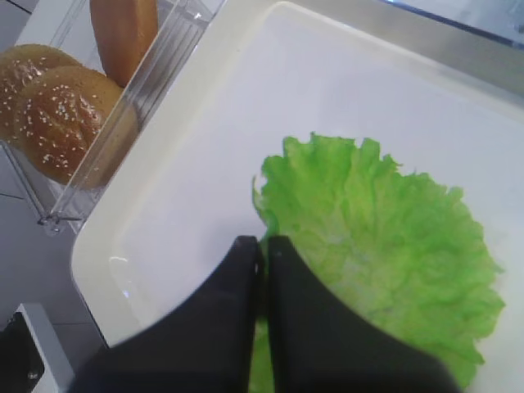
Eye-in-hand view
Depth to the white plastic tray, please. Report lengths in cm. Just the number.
27.0
